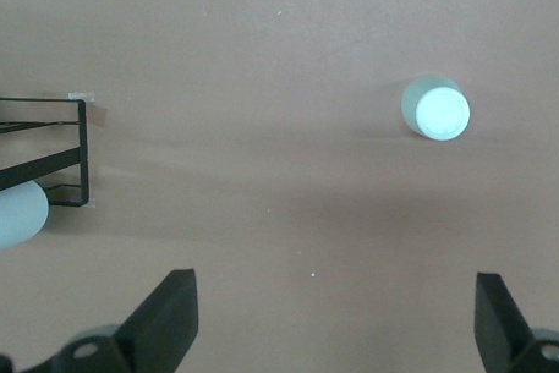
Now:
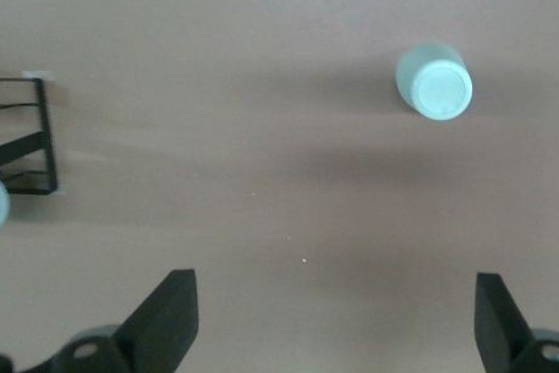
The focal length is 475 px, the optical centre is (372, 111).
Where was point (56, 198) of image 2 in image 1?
[87, 211]
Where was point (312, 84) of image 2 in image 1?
[326, 110]
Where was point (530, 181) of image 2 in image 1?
[521, 201]
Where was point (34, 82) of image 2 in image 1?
[77, 103]
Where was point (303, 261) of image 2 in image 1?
[312, 275]
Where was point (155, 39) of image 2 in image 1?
[189, 67]
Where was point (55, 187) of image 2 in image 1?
[87, 200]
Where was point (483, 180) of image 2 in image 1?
[479, 200]
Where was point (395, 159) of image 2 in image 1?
[399, 179]
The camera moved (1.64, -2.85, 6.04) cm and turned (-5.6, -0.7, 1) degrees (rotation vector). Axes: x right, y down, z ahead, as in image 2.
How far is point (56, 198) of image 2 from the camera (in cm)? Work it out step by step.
Same point in image 1: (87, 211)
Lens distortion: small
Without the rotation = (87, 211) rotated by (5.6, 0.7, -1) degrees = (101, 168)
Shift in x = 101 − 56 = 45 px
Pixels from centre = 101 − 372 = -271 px
Depth = (focal length × move right − pixels from centre × move ahead) ÷ shift = (475 × 1.64 − (-271) × 6.04) ÷ 45 = (779 − (-1636.84)) ÷ 45 = 2415.84 ÷ 45 = 53.7 cm
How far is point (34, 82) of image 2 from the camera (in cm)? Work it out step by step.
Same point in image 1: (77, 103)
Lens distortion: small
Without the rotation = (77, 103) rotated by (5.6, 0.7, -1) degrees = (83, 62)
Shift in x = 83 − 34 = 49 px
Pixels from centre = 83 − 372 = -289 px
Depth = (focal length × move right − pixels from centre × move ahead) ÷ shift = (475 × 1.64 − (-289) × 6.04) ÷ 49 = (779 − (-1745.56)) ÷ 49 = 2524.56 ÷ 49 = 51.5 cm
